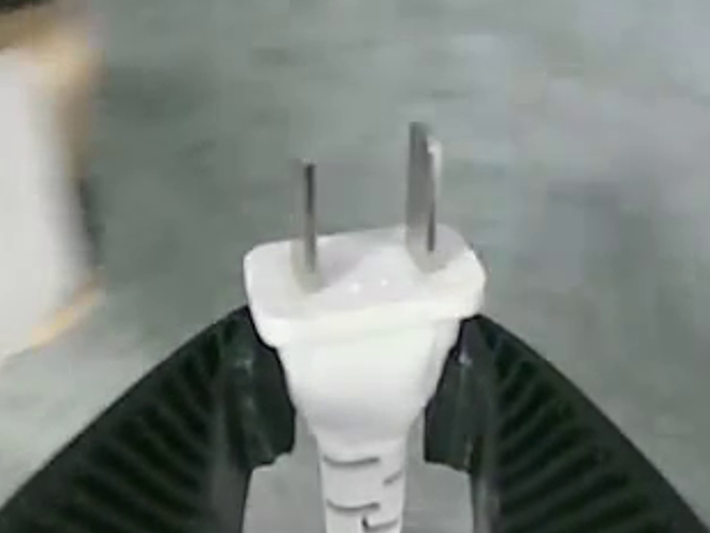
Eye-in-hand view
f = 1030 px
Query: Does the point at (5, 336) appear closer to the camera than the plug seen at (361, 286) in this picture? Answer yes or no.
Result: no
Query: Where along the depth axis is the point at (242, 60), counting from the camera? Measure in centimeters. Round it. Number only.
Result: 17
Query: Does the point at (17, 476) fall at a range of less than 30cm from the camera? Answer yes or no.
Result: yes
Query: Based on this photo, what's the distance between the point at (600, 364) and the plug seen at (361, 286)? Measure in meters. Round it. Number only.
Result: 0.08
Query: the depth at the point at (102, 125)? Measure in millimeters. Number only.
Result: 187
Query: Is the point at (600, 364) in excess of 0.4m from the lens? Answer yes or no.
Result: no
